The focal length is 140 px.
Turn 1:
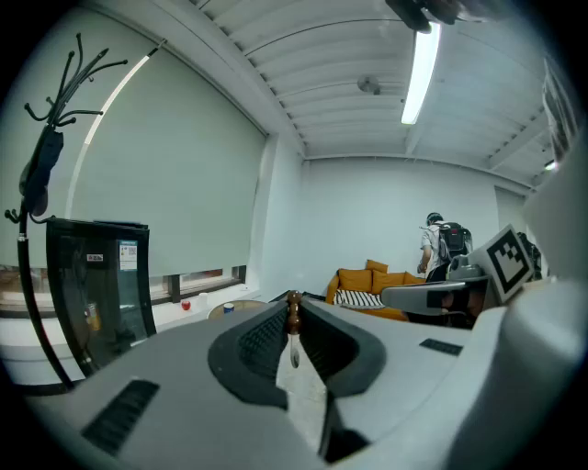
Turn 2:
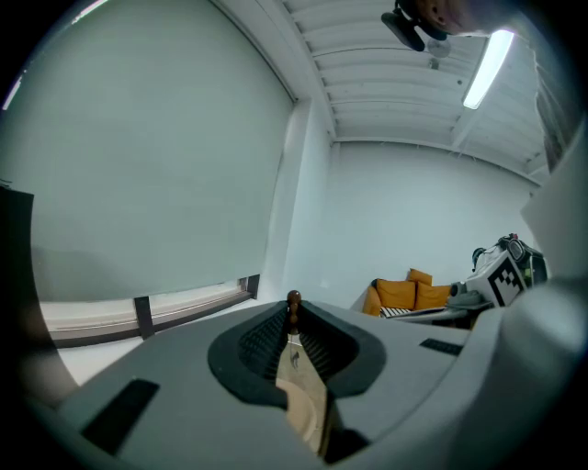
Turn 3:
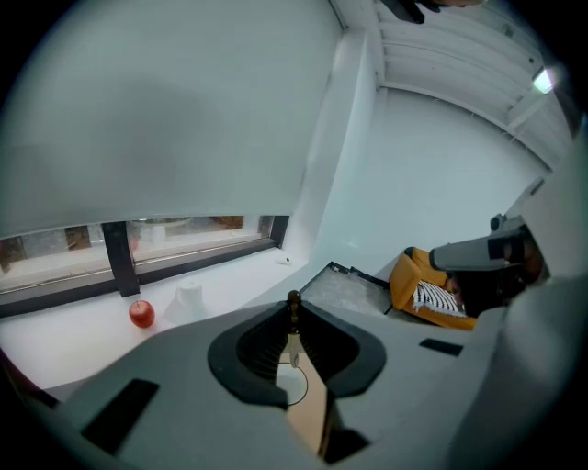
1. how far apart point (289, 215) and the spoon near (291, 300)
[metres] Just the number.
0.81
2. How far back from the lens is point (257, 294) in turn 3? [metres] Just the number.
0.55
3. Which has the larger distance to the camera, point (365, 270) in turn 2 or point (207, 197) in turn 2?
point (365, 270) in turn 2
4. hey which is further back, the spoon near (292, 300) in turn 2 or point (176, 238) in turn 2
point (176, 238) in turn 2
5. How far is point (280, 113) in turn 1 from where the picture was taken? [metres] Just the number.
1.53
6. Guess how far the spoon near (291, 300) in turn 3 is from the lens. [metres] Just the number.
0.11
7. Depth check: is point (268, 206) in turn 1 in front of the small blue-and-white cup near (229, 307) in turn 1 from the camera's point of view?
no
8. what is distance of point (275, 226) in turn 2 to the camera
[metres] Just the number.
1.20
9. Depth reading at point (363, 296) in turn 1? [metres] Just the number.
1.77
